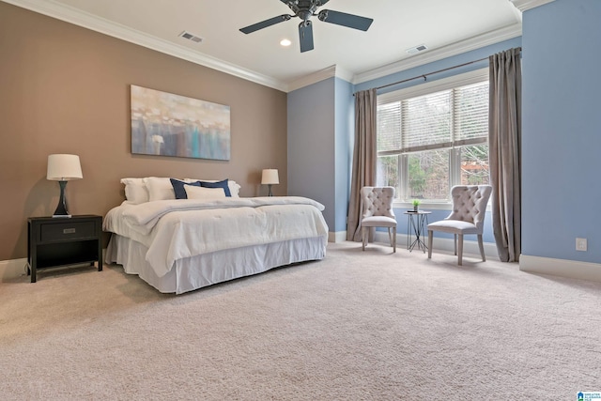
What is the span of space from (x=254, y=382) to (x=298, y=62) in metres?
4.67

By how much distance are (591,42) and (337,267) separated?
3.31 meters

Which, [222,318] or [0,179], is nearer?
[222,318]

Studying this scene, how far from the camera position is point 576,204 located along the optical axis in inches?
116

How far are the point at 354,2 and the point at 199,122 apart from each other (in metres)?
2.66

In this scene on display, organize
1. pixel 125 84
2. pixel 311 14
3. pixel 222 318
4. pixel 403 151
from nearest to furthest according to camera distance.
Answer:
pixel 222 318
pixel 311 14
pixel 125 84
pixel 403 151

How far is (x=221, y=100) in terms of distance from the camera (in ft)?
16.0

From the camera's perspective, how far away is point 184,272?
250 centimetres

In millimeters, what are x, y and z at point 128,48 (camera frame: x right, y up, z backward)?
(-2239, 1977, -3896)

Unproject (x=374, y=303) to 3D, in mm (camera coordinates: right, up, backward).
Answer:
(559, -783, -2273)

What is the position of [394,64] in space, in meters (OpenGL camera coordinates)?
(1.53, 2.20, -4.85)

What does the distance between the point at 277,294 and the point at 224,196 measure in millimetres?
1923

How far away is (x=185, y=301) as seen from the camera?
234 centimetres

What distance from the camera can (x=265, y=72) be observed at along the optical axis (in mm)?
5281

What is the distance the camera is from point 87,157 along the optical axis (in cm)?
358

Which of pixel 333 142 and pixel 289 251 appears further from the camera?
pixel 333 142

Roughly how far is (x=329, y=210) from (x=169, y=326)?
3631 millimetres

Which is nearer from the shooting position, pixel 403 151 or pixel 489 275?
pixel 489 275

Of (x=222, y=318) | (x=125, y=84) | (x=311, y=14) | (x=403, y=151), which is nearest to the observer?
(x=222, y=318)

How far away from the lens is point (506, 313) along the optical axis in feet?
6.85

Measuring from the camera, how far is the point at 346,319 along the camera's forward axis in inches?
78.2

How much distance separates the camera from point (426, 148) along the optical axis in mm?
4598

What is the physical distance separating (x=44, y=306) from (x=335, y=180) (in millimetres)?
4006
